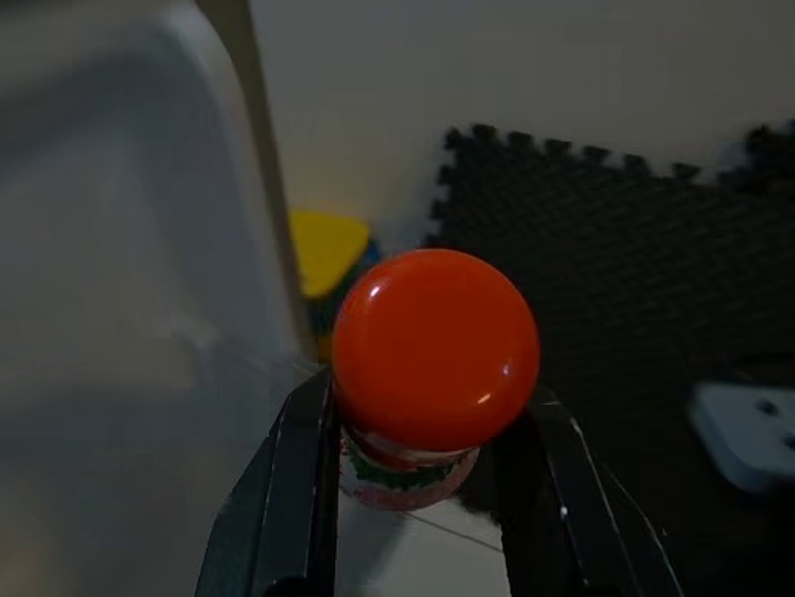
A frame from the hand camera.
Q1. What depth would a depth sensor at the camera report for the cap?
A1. 8.2 centimetres

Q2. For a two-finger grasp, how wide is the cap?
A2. 2.8 centimetres

